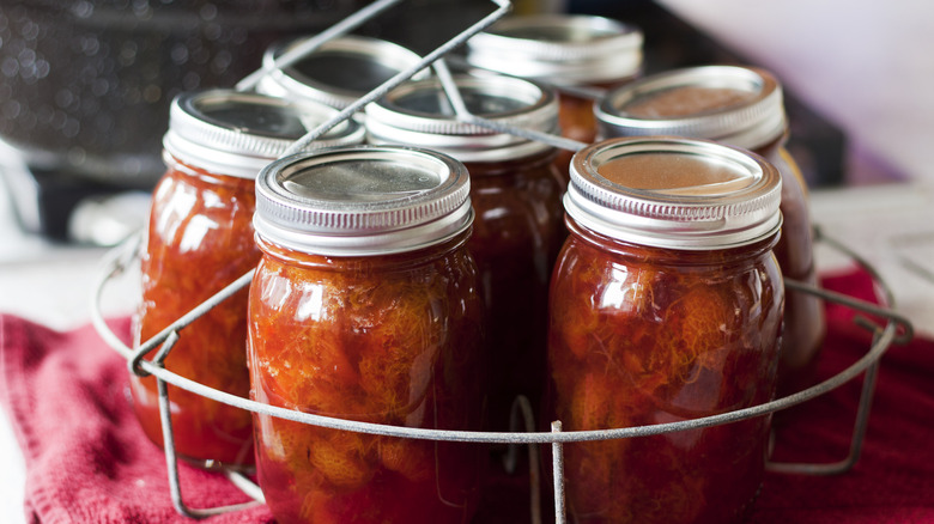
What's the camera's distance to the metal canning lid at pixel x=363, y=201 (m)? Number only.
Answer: 0.452
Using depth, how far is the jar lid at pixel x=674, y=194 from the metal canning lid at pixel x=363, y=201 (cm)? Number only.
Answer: 10.3
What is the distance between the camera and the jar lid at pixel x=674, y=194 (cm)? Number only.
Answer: 46.4
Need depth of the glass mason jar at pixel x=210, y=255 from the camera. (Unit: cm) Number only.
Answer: 51.7
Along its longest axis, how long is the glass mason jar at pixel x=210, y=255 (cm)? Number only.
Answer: 13.7
